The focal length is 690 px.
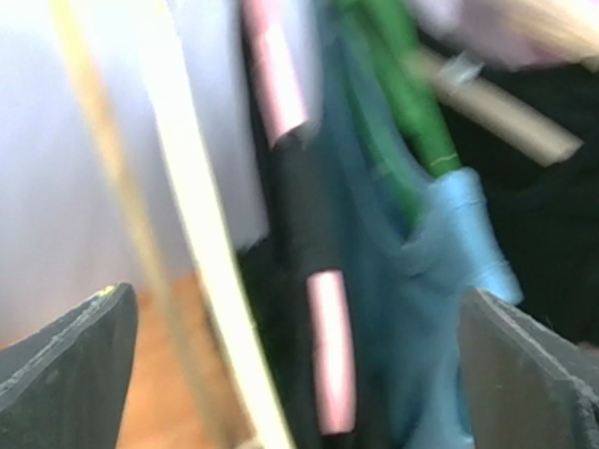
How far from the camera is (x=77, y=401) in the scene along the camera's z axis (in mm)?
107

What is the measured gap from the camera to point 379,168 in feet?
1.55

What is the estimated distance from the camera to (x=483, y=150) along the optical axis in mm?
539

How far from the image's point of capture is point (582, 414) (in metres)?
0.08

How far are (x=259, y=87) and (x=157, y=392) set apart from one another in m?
0.52

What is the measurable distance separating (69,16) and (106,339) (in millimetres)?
246

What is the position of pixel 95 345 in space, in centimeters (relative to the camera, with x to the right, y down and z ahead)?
(-3.4, 2.0, 11.6)

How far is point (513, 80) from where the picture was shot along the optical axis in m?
0.48

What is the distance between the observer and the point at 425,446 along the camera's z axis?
1.657ft

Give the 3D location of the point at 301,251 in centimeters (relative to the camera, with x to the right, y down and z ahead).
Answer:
(0.1, 1.2, 30.9)

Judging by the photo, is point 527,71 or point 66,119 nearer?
point 527,71

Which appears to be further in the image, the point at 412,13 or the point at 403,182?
the point at 412,13

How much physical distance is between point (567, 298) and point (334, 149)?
0.21 meters

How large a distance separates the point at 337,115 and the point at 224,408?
41.6 cm

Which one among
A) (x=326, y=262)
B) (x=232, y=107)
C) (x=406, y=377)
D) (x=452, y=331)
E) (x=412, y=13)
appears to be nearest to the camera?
(x=326, y=262)

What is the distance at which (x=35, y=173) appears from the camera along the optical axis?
0.74 m

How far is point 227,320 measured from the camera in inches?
14.68

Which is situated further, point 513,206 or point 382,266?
point 513,206

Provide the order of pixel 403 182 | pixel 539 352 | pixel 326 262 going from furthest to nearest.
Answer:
pixel 403 182 > pixel 326 262 > pixel 539 352

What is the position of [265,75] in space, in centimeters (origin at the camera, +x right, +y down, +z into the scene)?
(-1.8, -8.0, 37.3)

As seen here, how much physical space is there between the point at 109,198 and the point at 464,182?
0.56 meters

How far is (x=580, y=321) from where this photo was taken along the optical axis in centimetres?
53.1
